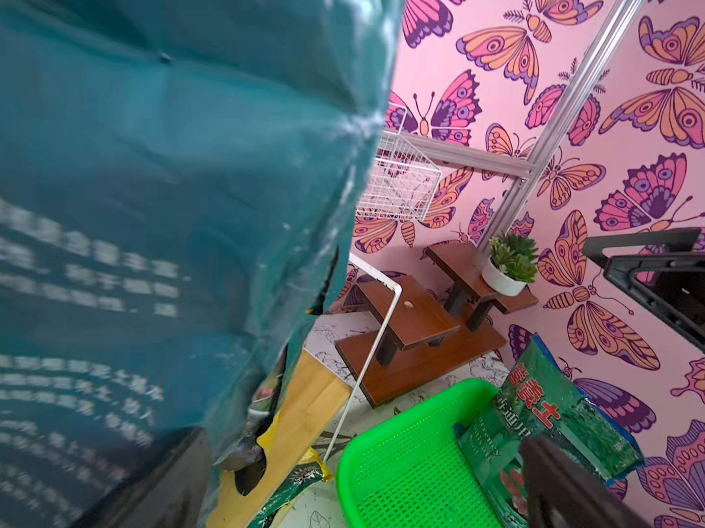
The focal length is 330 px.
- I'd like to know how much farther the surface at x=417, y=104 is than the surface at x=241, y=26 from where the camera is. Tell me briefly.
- It's 550 millimeters deeper.
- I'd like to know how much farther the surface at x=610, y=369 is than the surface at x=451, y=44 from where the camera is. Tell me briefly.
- It's 101 millimeters deeper.
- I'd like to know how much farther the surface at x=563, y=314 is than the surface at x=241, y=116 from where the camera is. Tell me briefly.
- It's 688 millimeters deeper.
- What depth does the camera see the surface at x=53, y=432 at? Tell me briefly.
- I'd estimate 99 millimeters.
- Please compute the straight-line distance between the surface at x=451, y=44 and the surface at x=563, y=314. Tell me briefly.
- That's roughly 590 millimeters.
